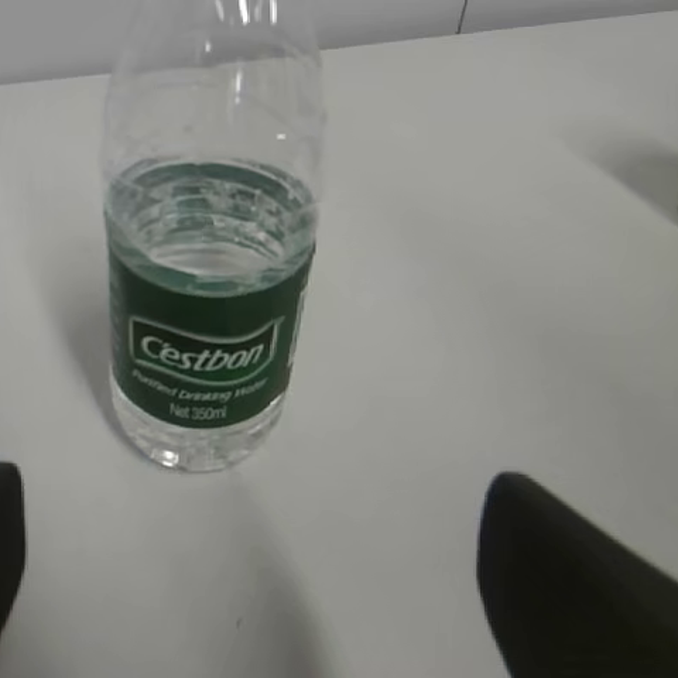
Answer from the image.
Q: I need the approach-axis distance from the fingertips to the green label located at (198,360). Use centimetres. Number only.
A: 6.8
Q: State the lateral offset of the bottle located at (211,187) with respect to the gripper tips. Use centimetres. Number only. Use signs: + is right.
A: -1.3
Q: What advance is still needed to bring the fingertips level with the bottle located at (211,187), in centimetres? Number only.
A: 8.8
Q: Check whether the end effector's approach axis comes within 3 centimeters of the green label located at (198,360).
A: Yes.
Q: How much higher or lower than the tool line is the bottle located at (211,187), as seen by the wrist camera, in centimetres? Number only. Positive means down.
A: -4.1
